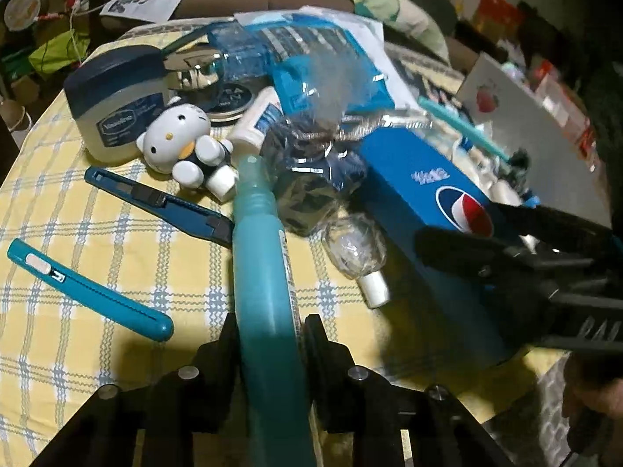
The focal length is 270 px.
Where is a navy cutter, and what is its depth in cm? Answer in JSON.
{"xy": [160, 202], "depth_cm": 14.7}
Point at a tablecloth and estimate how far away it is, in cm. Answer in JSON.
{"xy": [54, 242], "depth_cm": 13.1}
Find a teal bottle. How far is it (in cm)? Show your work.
Position in the image: (266, 286)
Opposite edges: (240, 350), (299, 341)
Apparent span = √((299 − 240)² + (350 − 341)²) = 60 px
Real span ≈ 2.1 cm
Depth = focal length × real span / apparent span = 270 × 2.1 / 60 = 9.4 cm
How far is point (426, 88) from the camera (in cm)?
28.1
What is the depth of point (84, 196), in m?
0.148
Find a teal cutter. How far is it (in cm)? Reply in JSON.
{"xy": [90, 288], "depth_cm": 11.9}
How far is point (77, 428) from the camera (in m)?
0.046
